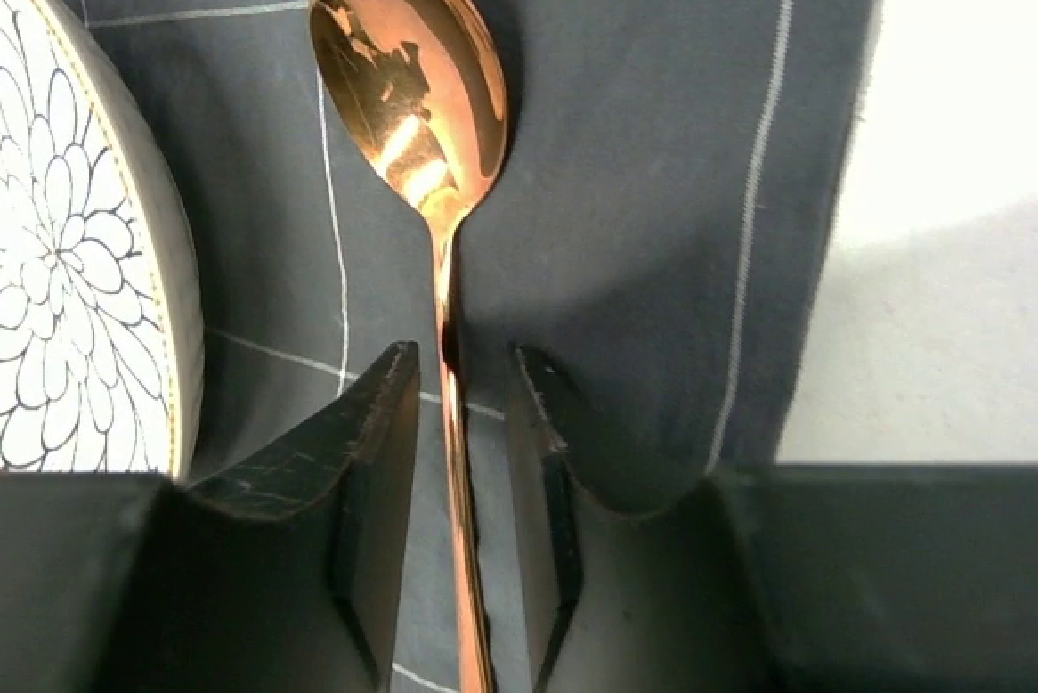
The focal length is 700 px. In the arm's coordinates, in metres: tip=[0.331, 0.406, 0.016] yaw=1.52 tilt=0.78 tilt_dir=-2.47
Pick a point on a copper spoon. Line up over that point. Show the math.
Copper spoon: at (415, 88)
Spot straight below the gripper: (465, 359)
Offset right in the image ≈ -0.002 m
Offset up in the image ≈ 0.057 m
Image right, in the arm's axes = (cos(yaw), sin(yaw)) = (cos(1.52), sin(1.52)) = (0.051, 0.999)
Image up, in the arm's axes = (-sin(yaw), cos(yaw)) = (-0.999, 0.051)
Move = offset right * image right + offset up * image up = -0.002 * (0.051, 0.999) + 0.057 * (-0.999, 0.051) = (-0.057, 0.001) m
New position = tip + move = (0.331, 0.406) + (-0.057, 0.001) = (0.274, 0.407) m
Length of the move = sqrt((-0.057)^2 + 0.001^2) = 0.057 m
Already lined up (within 0.02 m)? 0.057 >= 0.02, so no
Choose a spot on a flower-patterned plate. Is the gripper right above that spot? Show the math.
Flower-patterned plate: at (6, 212)
Spot straight below the gripper: (465, 359)
Offset right in the image ≈ -0.193 m
Offset up in the image ≈ 0.010 m
Image right, in the arm's axes = (cos(yaw), sin(yaw)) = (cos(1.52), sin(1.52)) = (0.051, 0.999)
Image up, in the arm's axes = (-sin(yaw), cos(yaw)) = (-0.999, 0.051)
Move = offset right * image right + offset up * image up = -0.193 * (0.051, 0.999) + 0.010 * (-0.999, 0.051) = (-0.020, -0.192) m
New position = tip + move = (0.331, 0.406) + (-0.020, -0.192) = (0.311, 0.214) m
Length of the move = sqrt((-0.020)^2 + (-0.192)^2) = 0.193 m
Lined up (within 0.02 m)? 0.193 >= 0.02, so no
